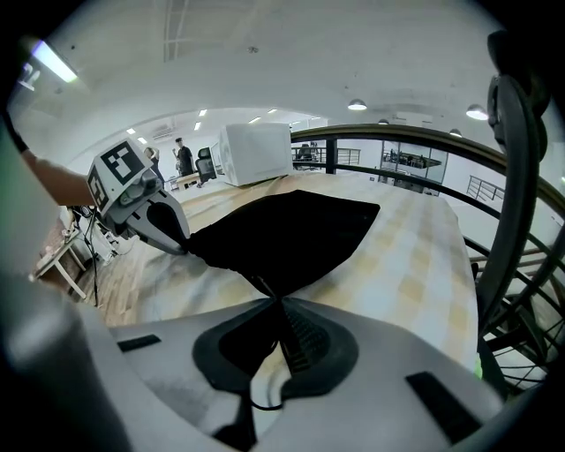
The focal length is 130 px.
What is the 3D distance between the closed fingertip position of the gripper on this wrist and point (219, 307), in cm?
6.3

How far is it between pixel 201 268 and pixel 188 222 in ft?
0.673

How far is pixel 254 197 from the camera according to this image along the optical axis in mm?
406

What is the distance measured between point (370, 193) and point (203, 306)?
47.3 cm

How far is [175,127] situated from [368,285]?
680.3 centimetres

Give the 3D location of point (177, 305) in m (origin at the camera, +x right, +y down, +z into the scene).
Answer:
(-0.118, 0.083, 0.117)

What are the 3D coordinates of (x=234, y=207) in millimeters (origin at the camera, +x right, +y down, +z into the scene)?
(-132, -69, 353)

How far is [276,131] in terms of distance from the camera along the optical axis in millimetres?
494

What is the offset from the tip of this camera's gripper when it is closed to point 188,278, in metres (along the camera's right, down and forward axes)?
(-0.118, 0.009, 0.044)

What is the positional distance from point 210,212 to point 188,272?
0.223m

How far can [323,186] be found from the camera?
44.2 centimetres

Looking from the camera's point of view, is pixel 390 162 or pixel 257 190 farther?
pixel 390 162

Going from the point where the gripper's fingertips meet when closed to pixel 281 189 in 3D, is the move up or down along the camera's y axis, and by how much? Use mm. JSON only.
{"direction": "up", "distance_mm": 199}

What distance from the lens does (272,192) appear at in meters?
0.431

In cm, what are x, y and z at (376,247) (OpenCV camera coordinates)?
(13.6, 2.3, 16.9)

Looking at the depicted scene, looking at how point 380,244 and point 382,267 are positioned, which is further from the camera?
point 380,244

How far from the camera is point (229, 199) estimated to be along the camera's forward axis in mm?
413

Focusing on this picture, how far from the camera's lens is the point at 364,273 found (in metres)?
0.136

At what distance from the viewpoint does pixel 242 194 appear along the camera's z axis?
1.464 ft

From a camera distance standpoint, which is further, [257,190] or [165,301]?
[257,190]

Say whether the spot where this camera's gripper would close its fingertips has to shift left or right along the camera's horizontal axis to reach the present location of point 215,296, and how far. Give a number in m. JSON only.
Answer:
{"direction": "left", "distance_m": 0.066}

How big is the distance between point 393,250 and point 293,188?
0.356 metres

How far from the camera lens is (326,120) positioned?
3.966 m

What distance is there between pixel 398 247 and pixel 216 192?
0.594 m

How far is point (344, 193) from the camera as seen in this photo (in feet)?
1.212

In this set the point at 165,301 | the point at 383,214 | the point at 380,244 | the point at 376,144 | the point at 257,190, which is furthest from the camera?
the point at 376,144

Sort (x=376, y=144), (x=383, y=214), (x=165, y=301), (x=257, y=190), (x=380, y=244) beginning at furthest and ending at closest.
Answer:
1. (x=376, y=144)
2. (x=257, y=190)
3. (x=383, y=214)
4. (x=380, y=244)
5. (x=165, y=301)
